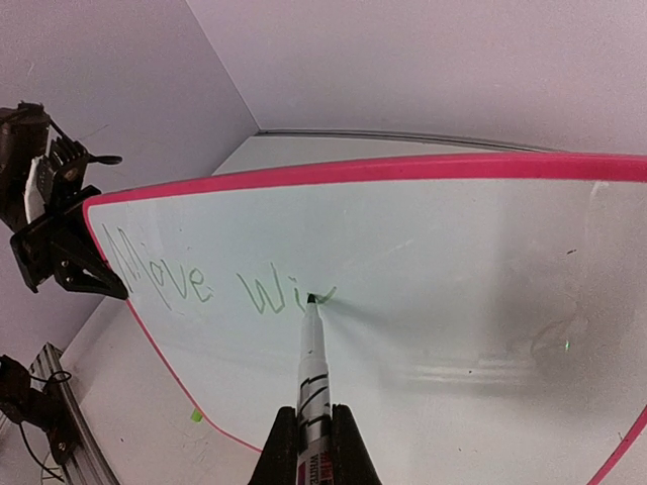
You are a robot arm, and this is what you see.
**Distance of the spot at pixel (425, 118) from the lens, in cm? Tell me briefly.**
Looking through the camera, the spot at pixel (425, 118) is about 58.2 cm away.

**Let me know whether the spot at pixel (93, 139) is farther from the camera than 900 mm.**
No

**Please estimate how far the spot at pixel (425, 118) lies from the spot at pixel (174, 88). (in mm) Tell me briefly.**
Going straight from the spot at pixel (425, 118) to the spot at pixel (174, 88) covers 544 mm.

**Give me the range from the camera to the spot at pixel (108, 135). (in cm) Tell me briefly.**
From the lens, the spot at pixel (108, 135) is about 60.9 cm away.

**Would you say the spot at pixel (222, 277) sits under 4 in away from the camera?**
No

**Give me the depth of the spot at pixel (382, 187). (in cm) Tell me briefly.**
Looking through the camera, the spot at pixel (382, 187) is about 10.3 cm away.

